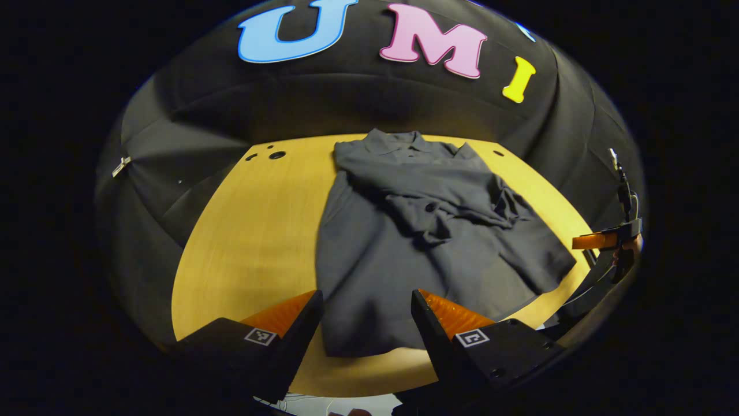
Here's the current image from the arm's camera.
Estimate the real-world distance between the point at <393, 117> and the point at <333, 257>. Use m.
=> 0.530 metres
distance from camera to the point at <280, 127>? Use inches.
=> 19.2 inches
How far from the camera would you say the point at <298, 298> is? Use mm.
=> 115 millimetres
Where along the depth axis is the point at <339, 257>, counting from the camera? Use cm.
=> 23.5 centimetres
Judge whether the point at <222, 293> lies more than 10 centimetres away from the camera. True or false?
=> true
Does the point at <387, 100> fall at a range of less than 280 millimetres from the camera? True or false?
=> false
